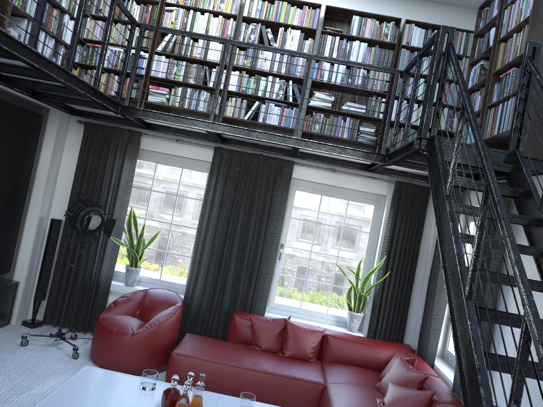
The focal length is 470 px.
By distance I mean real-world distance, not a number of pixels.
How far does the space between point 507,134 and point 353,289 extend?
8.22ft

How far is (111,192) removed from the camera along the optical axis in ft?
17.7

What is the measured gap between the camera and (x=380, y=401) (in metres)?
3.85

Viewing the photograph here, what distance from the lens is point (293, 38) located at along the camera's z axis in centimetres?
526

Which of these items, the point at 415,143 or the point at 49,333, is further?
the point at 49,333

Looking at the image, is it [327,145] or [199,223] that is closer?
[327,145]

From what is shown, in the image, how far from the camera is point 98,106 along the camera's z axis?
461 centimetres

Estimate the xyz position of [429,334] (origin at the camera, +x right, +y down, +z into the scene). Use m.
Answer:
(1.60, 1.52, 4.77)

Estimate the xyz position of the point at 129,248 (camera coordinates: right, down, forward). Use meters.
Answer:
(-1.59, 0.71, 5.25)

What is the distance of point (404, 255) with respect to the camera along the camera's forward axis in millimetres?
5267

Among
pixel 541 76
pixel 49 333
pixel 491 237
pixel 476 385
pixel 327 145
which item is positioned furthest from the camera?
pixel 49 333

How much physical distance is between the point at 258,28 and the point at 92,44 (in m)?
1.88

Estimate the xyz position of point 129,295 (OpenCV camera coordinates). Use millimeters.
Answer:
(-1536, 1200, 5088)

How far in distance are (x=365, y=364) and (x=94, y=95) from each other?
3717mm

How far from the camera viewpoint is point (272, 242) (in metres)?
5.29

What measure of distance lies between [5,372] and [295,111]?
371 cm

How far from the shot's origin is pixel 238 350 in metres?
4.60

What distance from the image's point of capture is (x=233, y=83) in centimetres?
525

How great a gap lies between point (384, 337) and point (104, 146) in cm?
384

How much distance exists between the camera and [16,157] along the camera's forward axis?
483cm

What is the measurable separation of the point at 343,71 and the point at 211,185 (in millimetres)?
1958

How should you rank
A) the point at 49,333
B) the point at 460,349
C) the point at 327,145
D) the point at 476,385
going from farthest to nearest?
the point at 49,333
the point at 327,145
the point at 460,349
the point at 476,385
